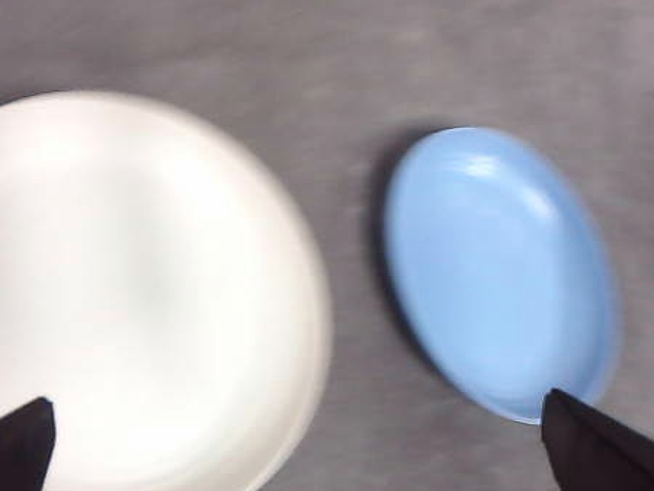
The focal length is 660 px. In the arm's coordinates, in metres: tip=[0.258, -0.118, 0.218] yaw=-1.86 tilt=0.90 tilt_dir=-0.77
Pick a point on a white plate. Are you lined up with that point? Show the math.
White plate: at (95, 313)
Spot straight below the gripper: (76, 485)
Error right in the image ≈ -0.002 m
Error up in the image ≈ 0.076 m
Image right, in the arm's axes = (cos(yaw), sin(yaw)) = (cos(-1.86), sin(-1.86)) = (-0.285, -0.958)
Image up, in the arm's axes = (-sin(yaw), cos(yaw)) = (0.958, -0.285)
Move = error right × image right + error up × image up = -0.002 × (-0.285, -0.958) + 0.076 × (0.958, -0.285) = (0.073, -0.020) m
New position = tip + move = (0.258, -0.118) + (0.073, -0.020) = (0.331, -0.138) m
Distance to move = √(0.073² + (-0.020)²) = 0.076 m
Lined up (within 0.02 m)? 0.076 ≥ 0.02, so no
